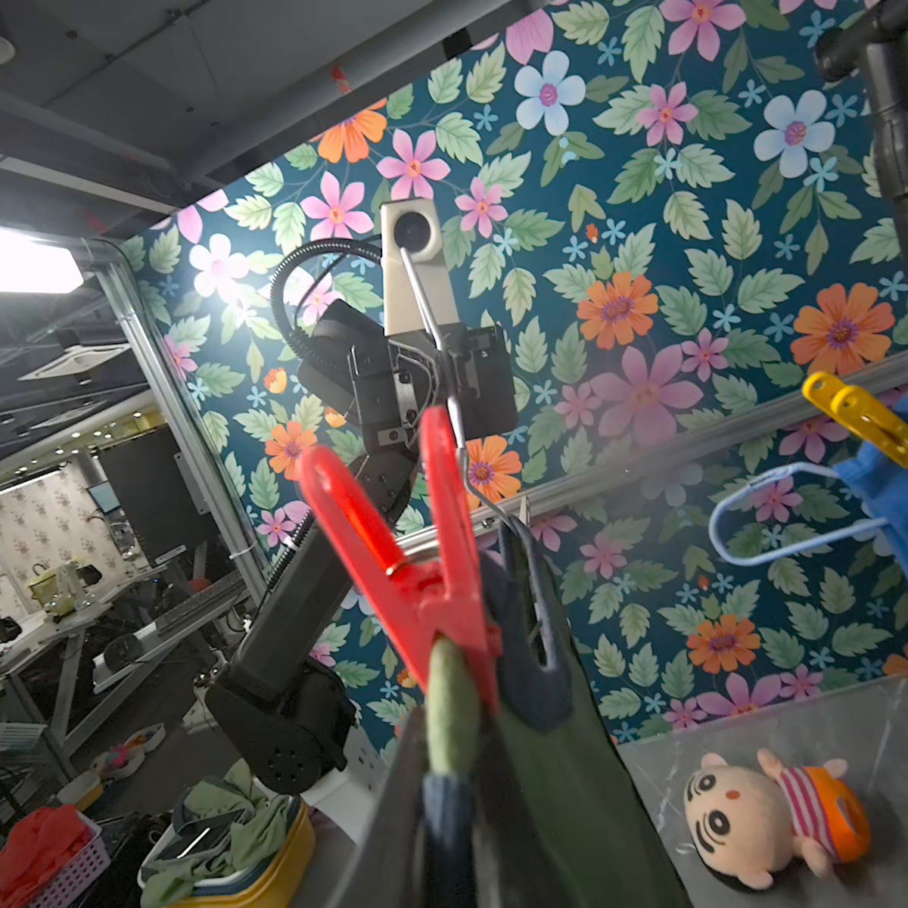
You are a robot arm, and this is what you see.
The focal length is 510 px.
In this wrist-camera shot, is the red clothespin seen at (424, 597) to the right or the left of the small yellow clothespin seen at (838, 399)?
left

Compared to the small yellow clothespin seen at (838, 399), is the red clothespin seen at (424, 597) down or up on screen?
down

quick depth q: does the red clothespin seen at (424, 597) need to go farther from the cam or closer to the cam to get to the small yellow clothespin seen at (838, 399)?
farther

